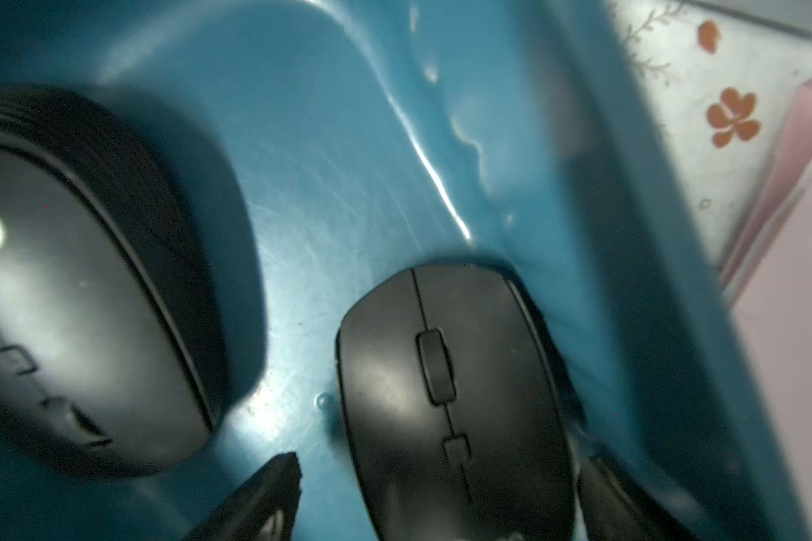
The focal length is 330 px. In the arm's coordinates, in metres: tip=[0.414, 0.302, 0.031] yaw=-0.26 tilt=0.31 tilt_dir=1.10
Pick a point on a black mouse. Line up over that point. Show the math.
Black mouse: pixel (452, 417)
Going straight down, the gripper lands at: (444, 471)
Error right in the image ~ 0.001 m
Error up in the image ~ 0.018 m
Image right, in the arm's axes = (cos(yaw), sin(yaw)) = (cos(-0.26), sin(-0.26)) = (0.966, -0.257)
Image up, in the arm's axes = (-sin(yaw), cos(yaw)) = (0.257, 0.966)
Move = error right * image right + error up * image up = 0.001 * (0.966, -0.257) + 0.018 * (0.257, 0.966) = (0.006, 0.017) m
New position = tip + move = (0.414, 0.302) + (0.006, 0.017) = (0.420, 0.319) m
Distance to move = sqrt(0.006**2 + 0.017**2) = 0.018 m
Lined up already (within 0.02 m)? 0.018 < 0.02, so yes
